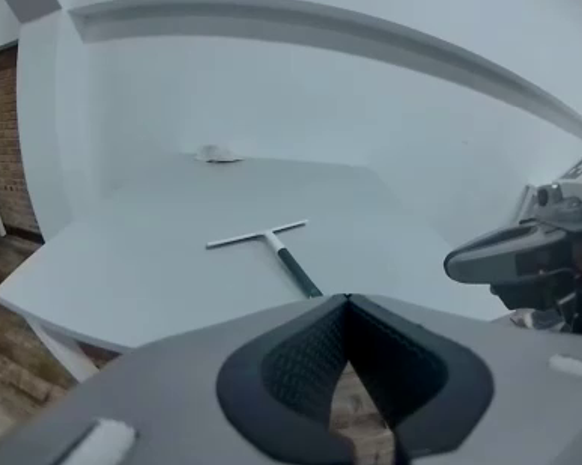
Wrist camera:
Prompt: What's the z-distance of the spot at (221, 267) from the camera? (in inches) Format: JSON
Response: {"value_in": 17}

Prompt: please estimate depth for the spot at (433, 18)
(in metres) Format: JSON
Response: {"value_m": 0.62}

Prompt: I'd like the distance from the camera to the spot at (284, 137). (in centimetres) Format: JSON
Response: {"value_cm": 109}

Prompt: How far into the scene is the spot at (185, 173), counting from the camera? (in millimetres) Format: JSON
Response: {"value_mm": 875}

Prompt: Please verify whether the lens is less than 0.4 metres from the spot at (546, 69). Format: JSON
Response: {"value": false}

